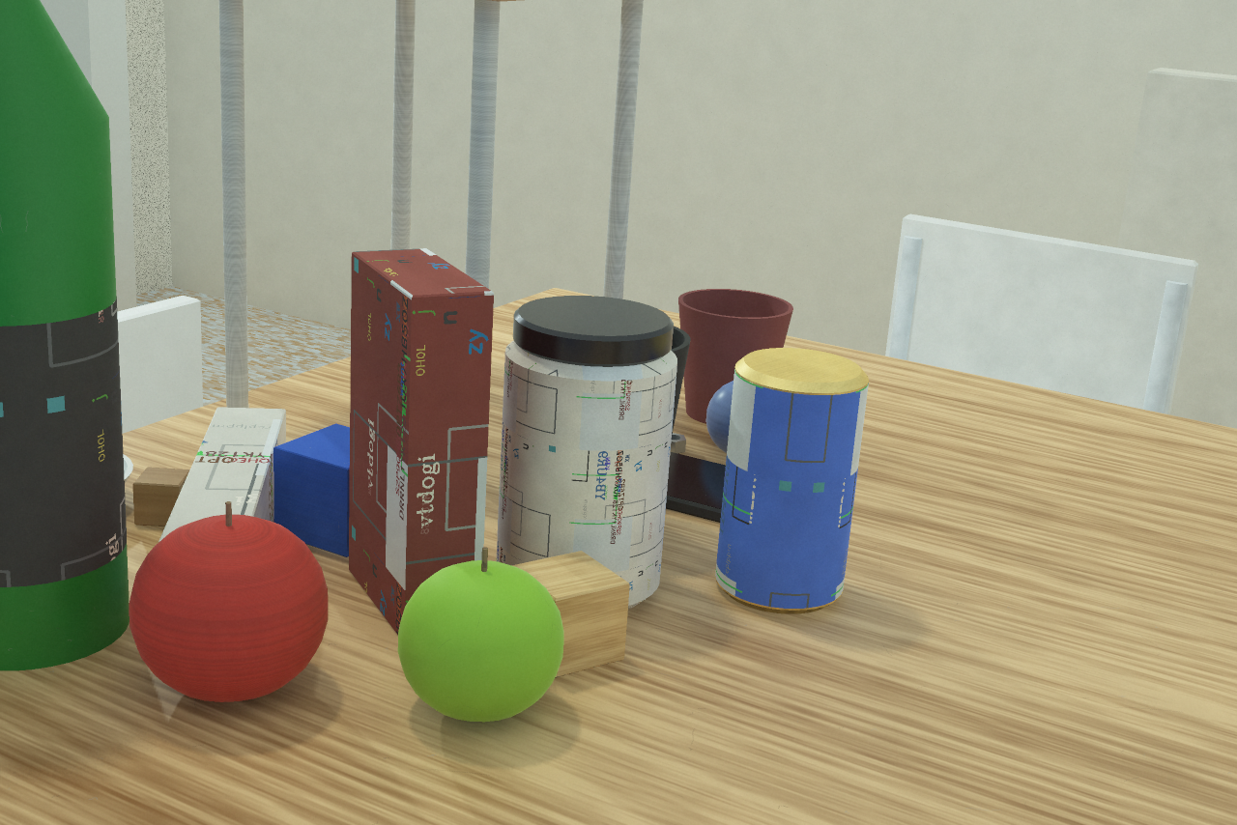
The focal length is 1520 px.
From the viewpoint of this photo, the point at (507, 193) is four hundred twelve centimetres away.
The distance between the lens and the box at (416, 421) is sixty-seven centimetres.
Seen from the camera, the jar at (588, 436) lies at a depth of seventy-one centimetres.
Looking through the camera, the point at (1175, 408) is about two hundred eighty centimetres away.
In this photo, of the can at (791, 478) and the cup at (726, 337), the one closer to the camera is the can.
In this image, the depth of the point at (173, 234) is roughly four hundred eighty centimetres.
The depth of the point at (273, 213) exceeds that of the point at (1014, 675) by three hundred eighty-five centimetres.
